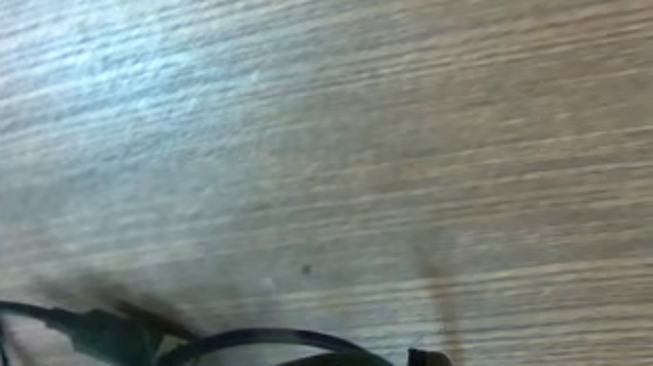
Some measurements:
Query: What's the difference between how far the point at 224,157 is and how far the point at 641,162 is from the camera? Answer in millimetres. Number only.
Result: 44
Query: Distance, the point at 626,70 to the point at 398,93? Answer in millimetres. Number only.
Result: 58
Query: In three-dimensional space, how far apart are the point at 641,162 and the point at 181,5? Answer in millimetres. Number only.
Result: 134
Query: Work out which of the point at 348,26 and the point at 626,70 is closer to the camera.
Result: point at 626,70
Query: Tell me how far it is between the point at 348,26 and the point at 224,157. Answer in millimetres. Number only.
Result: 54
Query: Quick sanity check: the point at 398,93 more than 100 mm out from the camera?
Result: Yes
